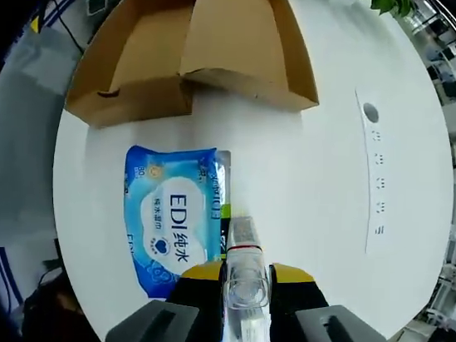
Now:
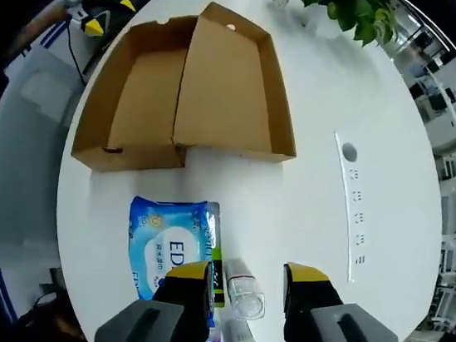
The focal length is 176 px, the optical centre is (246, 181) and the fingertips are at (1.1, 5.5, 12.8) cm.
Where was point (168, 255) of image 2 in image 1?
[168, 211]
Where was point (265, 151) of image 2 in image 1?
[285, 90]
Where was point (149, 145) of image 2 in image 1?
[150, 80]
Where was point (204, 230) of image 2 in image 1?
[212, 179]
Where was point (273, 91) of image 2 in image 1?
[290, 41]
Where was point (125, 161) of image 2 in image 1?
[125, 110]
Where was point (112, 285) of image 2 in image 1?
[107, 251]
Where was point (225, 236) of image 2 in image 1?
[235, 190]
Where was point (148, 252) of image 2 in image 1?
[145, 209]
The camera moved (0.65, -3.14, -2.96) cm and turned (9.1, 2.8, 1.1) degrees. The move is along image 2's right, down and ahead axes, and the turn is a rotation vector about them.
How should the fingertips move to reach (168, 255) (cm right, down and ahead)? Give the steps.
Same point in image 1: (168, 211)
Lens distortion: too large to triangulate
Depth: about 18.8 cm
Right of the camera: about -9.6 cm
Down from the camera: about 9.1 cm
From the fingertips = (right, down, depth) - fingertips = (-9.6, 9.1, 18.8) - (1.1, 5.5, 12.8) = (-10.7, 3.6, 6.0) cm
Between the fingers? no
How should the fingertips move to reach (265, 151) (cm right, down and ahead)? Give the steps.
Same point in image 1: (285, 90)
Lens distortion: too large to triangulate
Depth: about 20.1 cm
Right of the camera = (x - centre x) * depth / focal length = (265 - 246) * 20.1 / 176 = 2.2 cm
Down from the camera = (y - centre y) * depth / focal length = (151 - 181) * 20.1 / 176 = -3.4 cm
From the fingertips = (right, down, depth) - fingertips = (2.2, -3.4, 20.1) - (1.1, 5.5, 12.8) = (1.1, -8.9, 7.3) cm
Between the fingers? no
